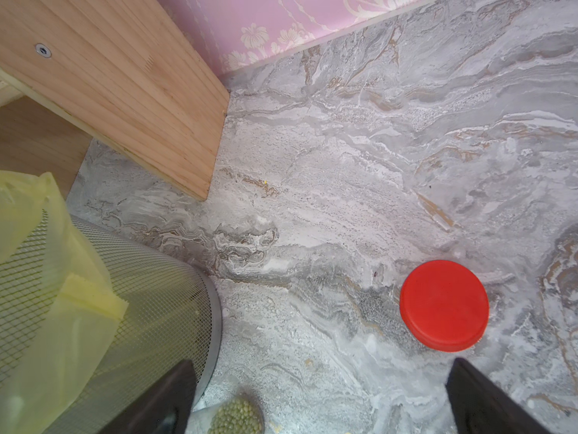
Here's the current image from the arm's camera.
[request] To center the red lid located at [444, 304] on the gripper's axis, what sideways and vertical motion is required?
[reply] 10.2 centimeters right, 5.9 centimeters down.
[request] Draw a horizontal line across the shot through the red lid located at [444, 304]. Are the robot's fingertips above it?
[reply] No.
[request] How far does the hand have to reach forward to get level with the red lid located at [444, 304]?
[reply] 10.1 centimeters.
